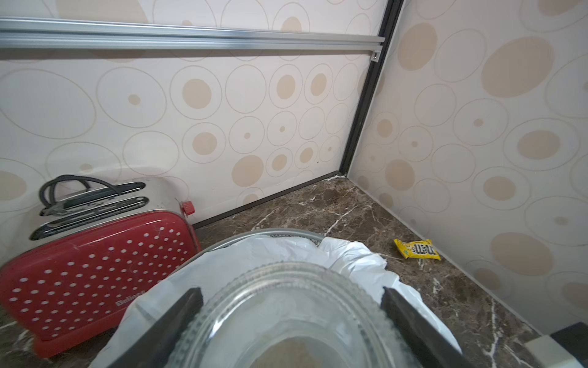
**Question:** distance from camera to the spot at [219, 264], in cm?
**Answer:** 20.8 centimeters

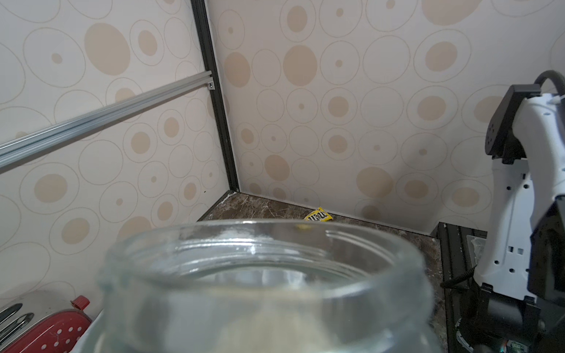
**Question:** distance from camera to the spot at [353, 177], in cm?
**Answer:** 80.8 centimeters

